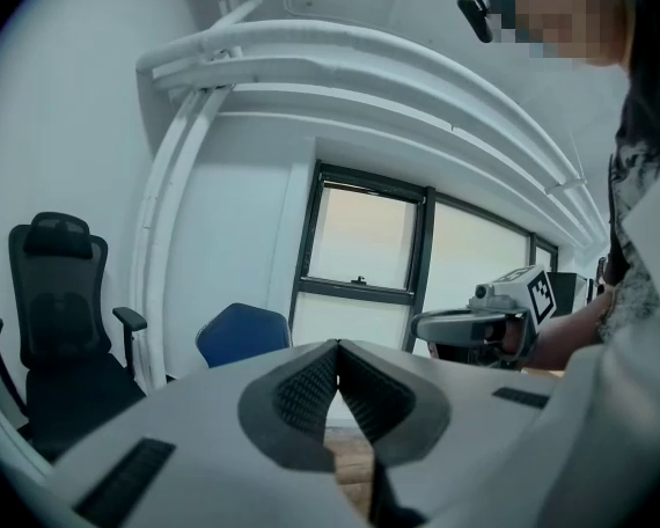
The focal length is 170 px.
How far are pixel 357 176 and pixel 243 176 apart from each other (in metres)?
0.786

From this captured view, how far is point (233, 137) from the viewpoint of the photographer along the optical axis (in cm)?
87.3

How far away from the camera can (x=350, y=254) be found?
1290 mm

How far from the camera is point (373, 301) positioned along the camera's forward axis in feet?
4.091

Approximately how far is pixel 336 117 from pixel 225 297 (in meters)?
1.301

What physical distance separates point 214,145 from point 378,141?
1052 millimetres

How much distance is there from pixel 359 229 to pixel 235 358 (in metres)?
1.111

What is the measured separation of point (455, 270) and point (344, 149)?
4.275ft

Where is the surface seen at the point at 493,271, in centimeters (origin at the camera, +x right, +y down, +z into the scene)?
(160.8, 9.8, 134.2)

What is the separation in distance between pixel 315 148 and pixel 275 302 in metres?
0.969

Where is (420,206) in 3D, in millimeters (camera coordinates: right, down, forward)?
(729, -455, 1259)

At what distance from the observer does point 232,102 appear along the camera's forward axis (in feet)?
2.709

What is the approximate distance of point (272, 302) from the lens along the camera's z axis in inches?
35.54

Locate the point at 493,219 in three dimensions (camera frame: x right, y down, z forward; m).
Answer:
(1.625, -0.421, 1.312)

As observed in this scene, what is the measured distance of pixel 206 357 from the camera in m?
0.659

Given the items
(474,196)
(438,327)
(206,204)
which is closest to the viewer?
(438,327)

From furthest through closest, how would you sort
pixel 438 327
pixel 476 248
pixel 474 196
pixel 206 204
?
pixel 476 248
pixel 474 196
pixel 206 204
pixel 438 327

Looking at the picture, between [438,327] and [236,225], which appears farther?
[236,225]

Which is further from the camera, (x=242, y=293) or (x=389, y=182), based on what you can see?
(x=389, y=182)

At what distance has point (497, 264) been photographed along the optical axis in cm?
134.5

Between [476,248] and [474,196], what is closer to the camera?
[474,196]

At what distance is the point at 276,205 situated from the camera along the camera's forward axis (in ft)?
2.971

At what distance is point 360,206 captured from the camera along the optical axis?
128.3 centimetres
